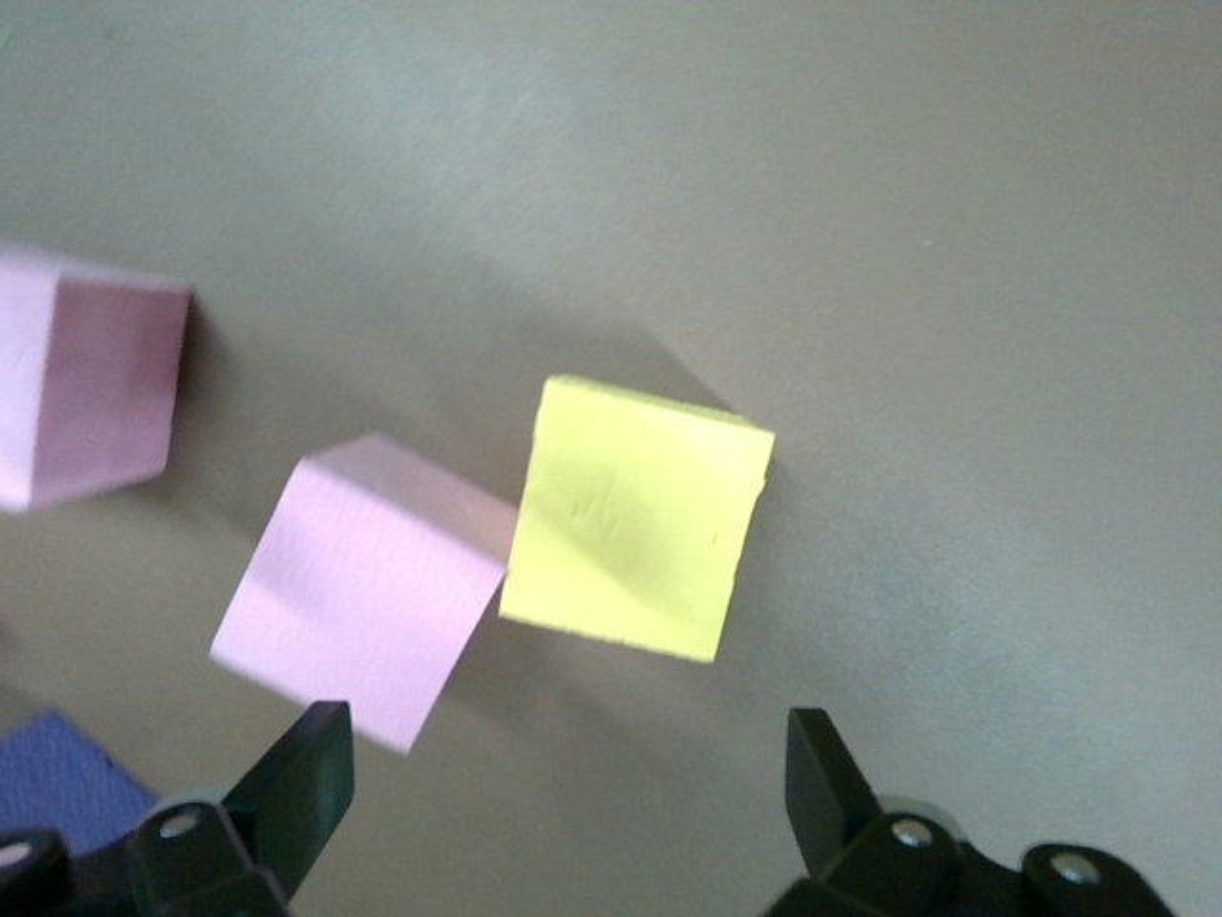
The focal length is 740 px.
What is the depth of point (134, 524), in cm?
25.5
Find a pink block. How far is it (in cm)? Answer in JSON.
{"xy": [375, 572], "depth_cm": 19.2}
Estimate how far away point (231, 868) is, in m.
0.09
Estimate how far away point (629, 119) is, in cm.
23.2
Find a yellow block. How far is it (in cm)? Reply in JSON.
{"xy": [642, 482], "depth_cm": 19.0}
